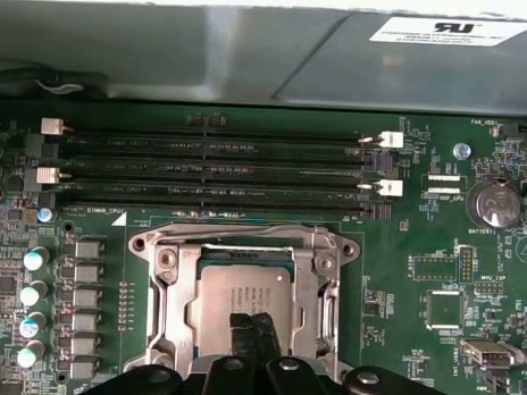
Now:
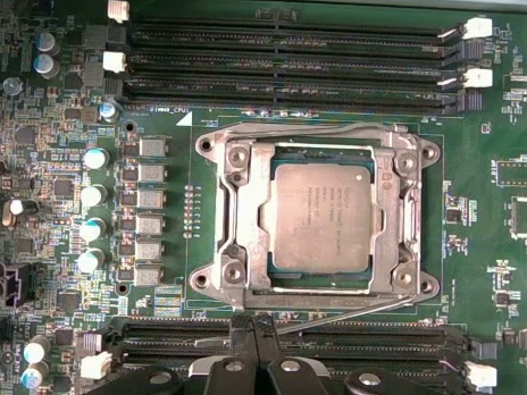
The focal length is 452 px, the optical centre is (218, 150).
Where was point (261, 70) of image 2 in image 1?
[190, 175]
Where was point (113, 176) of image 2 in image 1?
[52, 273]
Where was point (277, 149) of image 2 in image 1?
[204, 250]
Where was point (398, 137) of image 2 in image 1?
[320, 236]
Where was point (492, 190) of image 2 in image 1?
[409, 284]
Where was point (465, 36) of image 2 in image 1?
[381, 144]
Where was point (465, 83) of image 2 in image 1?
[379, 191]
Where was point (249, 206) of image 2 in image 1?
[177, 303]
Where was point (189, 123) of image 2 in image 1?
[123, 223]
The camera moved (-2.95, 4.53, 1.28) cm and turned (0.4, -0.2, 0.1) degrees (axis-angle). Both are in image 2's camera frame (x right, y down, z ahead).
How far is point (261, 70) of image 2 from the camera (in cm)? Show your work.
Same point in image 1: (190, 175)
Lens distortion: small
Without the rotation = (190, 175) rotated by (-0.4, 0.2, -0.1) degrees = (192, 178)
Shift in y = 178 - 70 = 108 px
Pixels from centre = 178 - 150 = 28 px
Depth = (focal length * move down - pixels from centre * move ahead) / shift = (452 * 4.53 - 28 * 1.28) / 108 = (2047.56 - 35.84) / 108 = 2011.72 / 108 = 18.6 cm
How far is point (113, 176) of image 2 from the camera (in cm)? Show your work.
Same point in image 1: (52, 273)
Lens distortion: small
Without the rotation = (52, 273) rotated by (-0.4, 0.2, -0.1) degrees = (54, 277)
Shift in y = 277 - 176 = 101 px
Pixels from centre = 277 - 150 = 127 px
Depth = (focal length * move down - pixels from centre * move ahead) / shift = (452 * 4.53 - 127 * 1.28) / 101 = (2047.56 - 162.56) / 101 = 1885 / 101 = 18.7 cm
